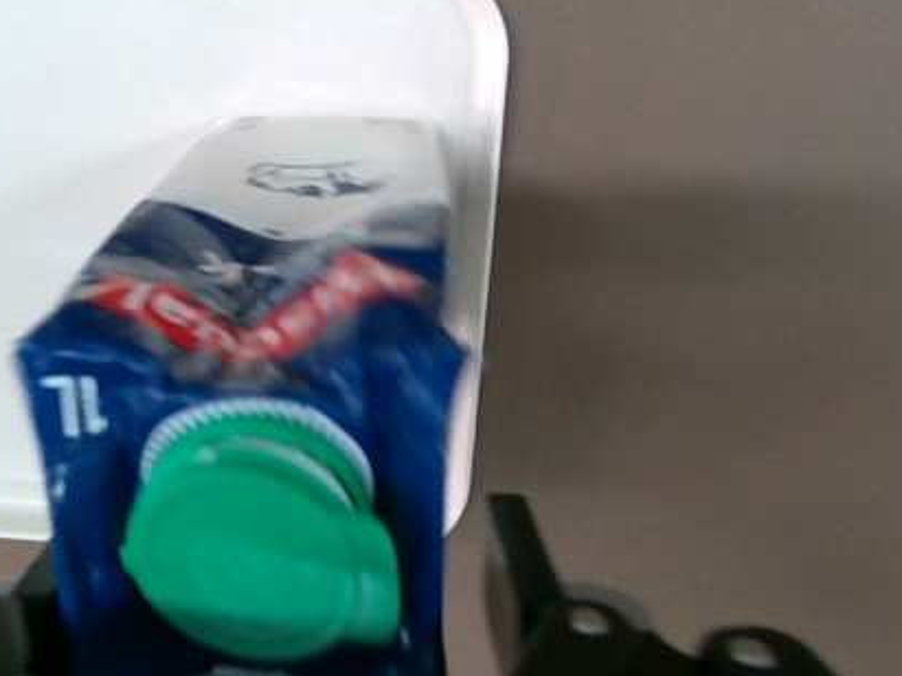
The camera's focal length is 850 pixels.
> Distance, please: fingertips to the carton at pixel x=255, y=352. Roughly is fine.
8 centimetres.
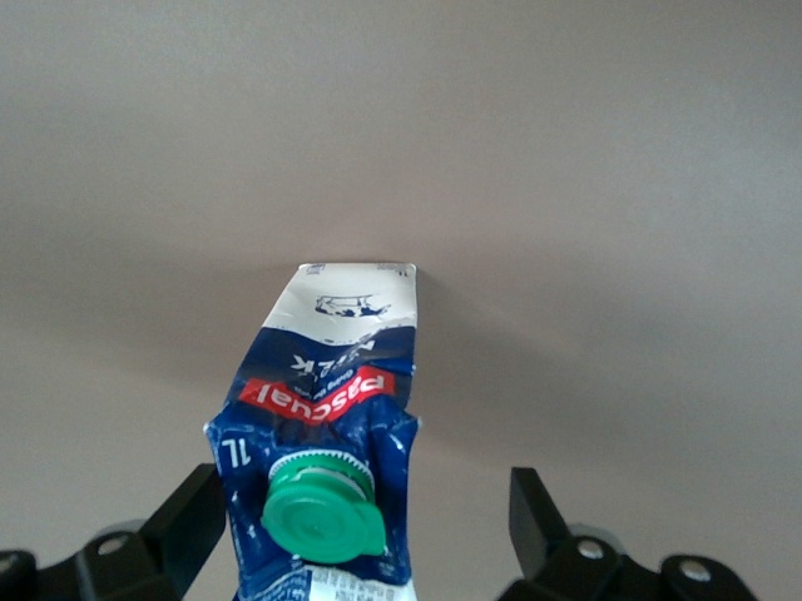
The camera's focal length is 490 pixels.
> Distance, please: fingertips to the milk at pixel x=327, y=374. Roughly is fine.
4 centimetres.
